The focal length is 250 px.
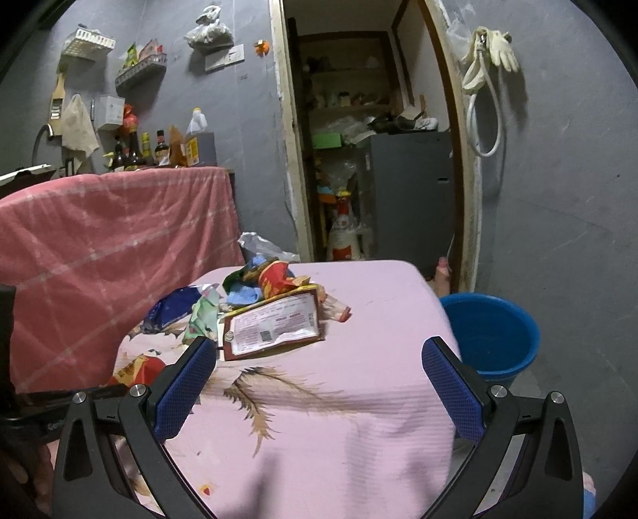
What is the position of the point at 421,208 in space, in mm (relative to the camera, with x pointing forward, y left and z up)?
(1213, -566, 311)

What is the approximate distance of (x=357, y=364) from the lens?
21.8 centimetres

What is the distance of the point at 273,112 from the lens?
765 millimetres

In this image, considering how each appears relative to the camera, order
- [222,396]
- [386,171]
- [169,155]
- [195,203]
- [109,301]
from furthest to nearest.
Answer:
[386,171] → [169,155] → [195,203] → [109,301] → [222,396]

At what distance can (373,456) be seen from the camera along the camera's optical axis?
0.486 feet

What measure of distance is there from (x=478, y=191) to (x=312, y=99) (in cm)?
166.5

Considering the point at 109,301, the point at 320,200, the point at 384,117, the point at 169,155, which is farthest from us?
the point at 320,200

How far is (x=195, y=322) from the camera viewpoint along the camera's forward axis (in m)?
0.253

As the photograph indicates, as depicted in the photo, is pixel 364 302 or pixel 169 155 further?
pixel 169 155

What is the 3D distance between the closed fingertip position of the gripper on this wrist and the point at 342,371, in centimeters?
10.5

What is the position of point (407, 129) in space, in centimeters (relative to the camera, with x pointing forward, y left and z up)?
(115.0, -50.6, 75.7)

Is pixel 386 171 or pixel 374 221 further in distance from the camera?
pixel 374 221

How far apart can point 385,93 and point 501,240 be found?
1710mm

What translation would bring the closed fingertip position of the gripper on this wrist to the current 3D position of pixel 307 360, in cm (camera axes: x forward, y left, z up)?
(10.2, 1.0, -5.7)

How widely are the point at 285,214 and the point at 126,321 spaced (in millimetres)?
686

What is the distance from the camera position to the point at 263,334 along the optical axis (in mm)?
251

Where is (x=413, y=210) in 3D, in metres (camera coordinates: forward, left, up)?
(1.219, -0.520, 0.298)

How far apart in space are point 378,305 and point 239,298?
18.4cm

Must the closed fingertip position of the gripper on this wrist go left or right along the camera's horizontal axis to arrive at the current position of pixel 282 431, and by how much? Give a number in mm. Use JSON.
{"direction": "left", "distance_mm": 28}

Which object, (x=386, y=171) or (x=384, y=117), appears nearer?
(x=386, y=171)

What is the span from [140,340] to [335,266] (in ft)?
1.211

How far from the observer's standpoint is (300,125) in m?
0.875

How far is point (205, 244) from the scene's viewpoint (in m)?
0.613

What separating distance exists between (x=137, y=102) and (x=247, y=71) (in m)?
0.570

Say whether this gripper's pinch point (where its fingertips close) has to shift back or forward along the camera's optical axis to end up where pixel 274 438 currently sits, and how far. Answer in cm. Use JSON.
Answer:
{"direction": "forward", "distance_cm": 2.8}

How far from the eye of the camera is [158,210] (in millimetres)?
430

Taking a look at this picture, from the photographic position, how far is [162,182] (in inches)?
17.24
